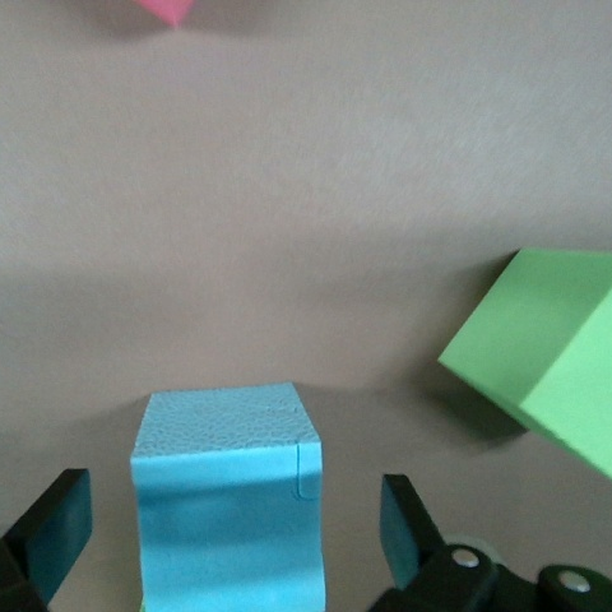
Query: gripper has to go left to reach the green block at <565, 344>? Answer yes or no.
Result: No
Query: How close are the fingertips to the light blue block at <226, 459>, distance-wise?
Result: approx 0.031 m
